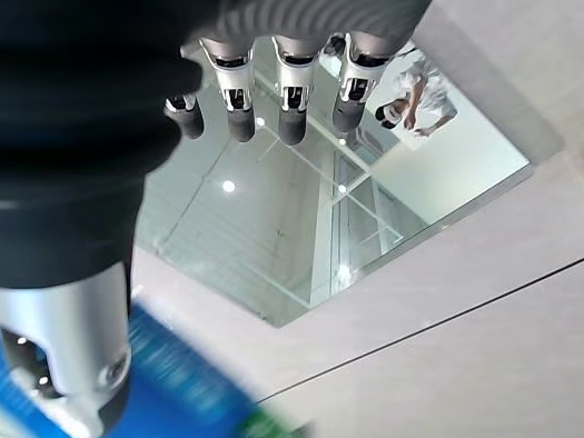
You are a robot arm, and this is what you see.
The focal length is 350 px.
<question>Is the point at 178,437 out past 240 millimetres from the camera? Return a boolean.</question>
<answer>False</answer>
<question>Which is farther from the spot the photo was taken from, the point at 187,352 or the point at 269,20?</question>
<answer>The point at 187,352</answer>
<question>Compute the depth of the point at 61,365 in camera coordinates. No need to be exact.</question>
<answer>70 millimetres</answer>
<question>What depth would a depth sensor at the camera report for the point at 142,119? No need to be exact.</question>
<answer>60 millimetres</answer>
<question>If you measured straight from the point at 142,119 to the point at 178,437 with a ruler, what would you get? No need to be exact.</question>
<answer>156 millimetres</answer>
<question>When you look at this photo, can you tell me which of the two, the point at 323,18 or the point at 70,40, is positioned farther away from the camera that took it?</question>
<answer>The point at 323,18</answer>
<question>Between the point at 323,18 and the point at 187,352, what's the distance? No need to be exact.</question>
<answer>161 millimetres</answer>
